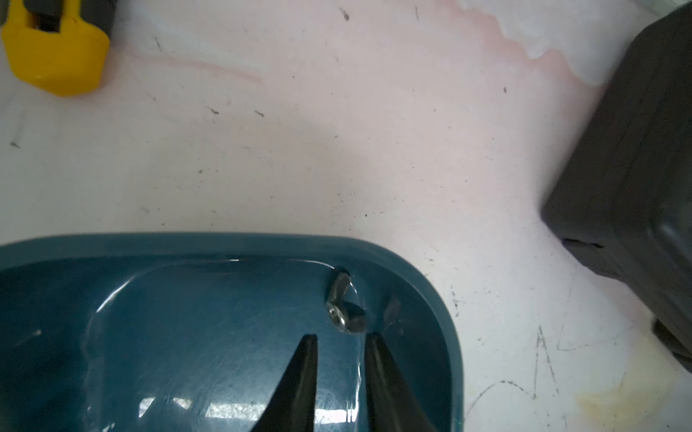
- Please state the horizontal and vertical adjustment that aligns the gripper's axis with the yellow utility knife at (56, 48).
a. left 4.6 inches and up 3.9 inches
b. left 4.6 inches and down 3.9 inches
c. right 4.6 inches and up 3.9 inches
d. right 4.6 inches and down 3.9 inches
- a.
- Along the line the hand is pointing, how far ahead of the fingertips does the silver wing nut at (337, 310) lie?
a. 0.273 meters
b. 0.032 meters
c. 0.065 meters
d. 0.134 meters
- b.
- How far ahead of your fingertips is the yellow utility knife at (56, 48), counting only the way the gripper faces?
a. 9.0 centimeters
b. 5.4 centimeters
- b.
